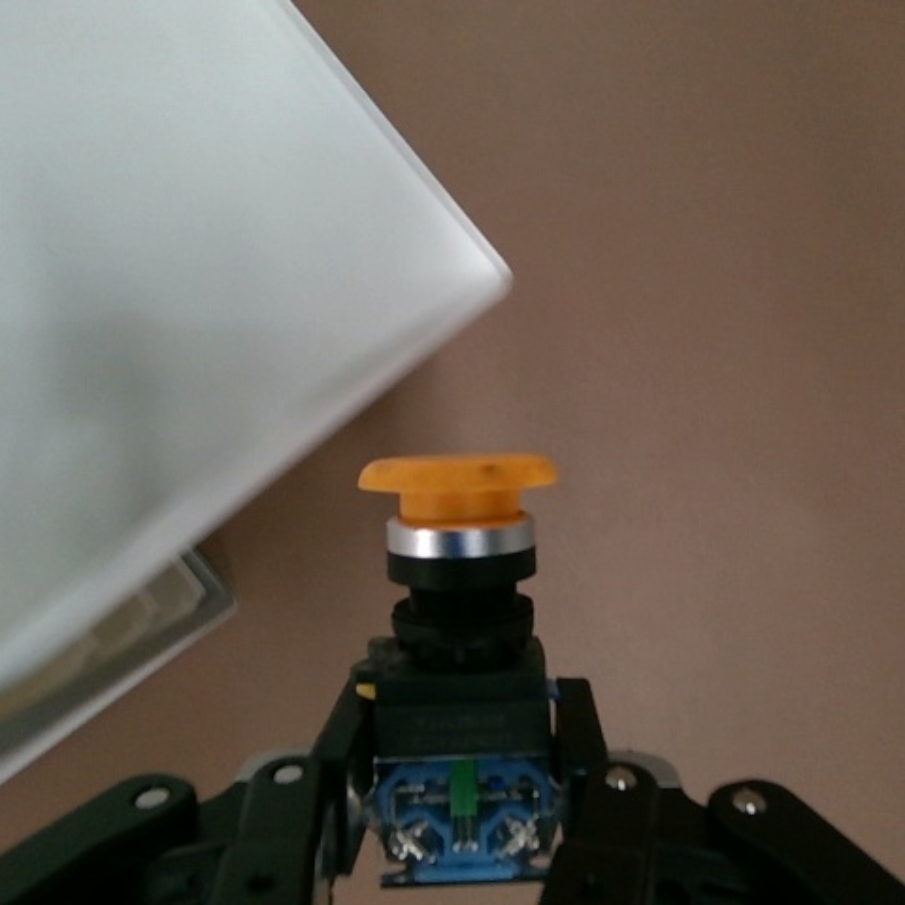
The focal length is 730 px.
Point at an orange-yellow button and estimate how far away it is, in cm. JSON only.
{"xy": [445, 489], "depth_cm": 14.6}
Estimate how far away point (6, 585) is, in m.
0.25
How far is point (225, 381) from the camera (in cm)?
25.6
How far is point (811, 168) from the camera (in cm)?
46.9
